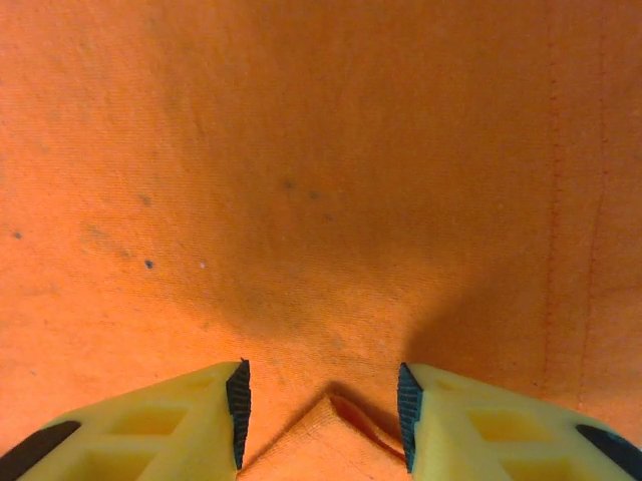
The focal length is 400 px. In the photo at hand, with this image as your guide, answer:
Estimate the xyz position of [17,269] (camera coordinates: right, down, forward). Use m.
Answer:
(-0.086, 0.008, 0.112)

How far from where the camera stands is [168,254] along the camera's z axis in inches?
3.82

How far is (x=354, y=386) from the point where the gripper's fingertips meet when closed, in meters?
0.014

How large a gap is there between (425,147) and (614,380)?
67mm

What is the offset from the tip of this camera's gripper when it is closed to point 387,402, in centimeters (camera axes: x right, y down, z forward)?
(1.7, 0.9, 1.0)

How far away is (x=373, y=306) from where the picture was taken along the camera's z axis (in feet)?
0.299

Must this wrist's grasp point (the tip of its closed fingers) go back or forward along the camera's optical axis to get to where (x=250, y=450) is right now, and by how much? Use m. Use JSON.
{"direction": "forward", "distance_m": 0.032}

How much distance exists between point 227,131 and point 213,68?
0.039ft

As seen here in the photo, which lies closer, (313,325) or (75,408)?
(313,325)

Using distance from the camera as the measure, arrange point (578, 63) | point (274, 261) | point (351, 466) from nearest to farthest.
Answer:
1. point (578, 63)
2. point (274, 261)
3. point (351, 466)

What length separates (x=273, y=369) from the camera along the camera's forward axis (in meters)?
0.108

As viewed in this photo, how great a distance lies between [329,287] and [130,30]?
0.066 metres

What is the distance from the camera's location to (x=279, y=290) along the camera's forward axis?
9.5 centimetres

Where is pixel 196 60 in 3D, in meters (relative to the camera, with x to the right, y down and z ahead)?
(-0.023, -0.034, 0.074)

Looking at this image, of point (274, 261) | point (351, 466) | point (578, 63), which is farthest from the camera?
point (351, 466)

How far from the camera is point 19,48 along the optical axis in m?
0.081

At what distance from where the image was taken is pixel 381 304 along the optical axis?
9.0 centimetres

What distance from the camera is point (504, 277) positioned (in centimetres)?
8.1

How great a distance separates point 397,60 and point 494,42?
0.015 meters

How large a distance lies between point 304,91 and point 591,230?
0.060 m

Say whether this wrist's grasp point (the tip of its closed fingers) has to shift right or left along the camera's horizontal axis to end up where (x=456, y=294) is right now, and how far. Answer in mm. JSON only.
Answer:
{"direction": "right", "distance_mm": 28}

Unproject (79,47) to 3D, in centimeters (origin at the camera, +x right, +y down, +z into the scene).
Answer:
(-4.8, -3.9, 7.8)

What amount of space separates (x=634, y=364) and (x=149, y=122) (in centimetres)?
11.5

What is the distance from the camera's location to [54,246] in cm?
10.5

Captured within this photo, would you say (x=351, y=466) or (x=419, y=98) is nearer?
(x=419, y=98)

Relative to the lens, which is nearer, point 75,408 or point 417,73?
point 417,73

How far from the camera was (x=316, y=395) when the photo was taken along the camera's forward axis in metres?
0.109
